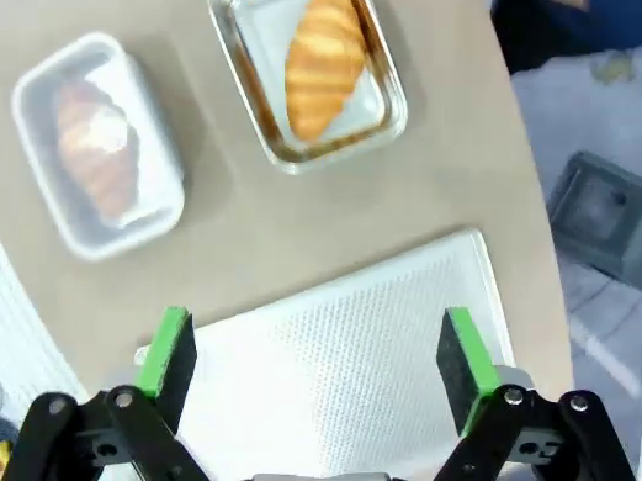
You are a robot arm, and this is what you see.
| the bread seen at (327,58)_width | 63 millimetres |
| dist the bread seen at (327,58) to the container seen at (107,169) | 229 millimetres |
